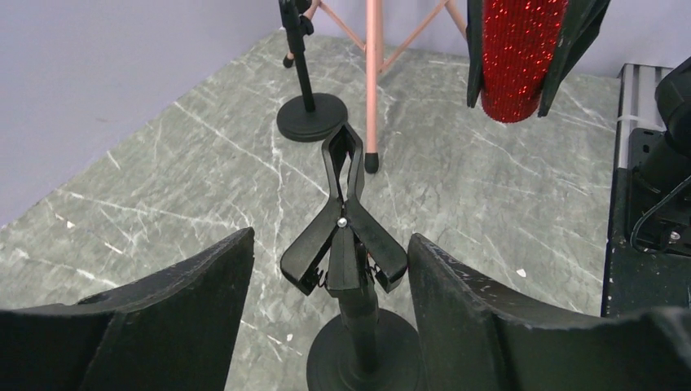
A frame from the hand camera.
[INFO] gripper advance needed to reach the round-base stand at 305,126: 342 mm.
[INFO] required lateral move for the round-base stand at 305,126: Left.
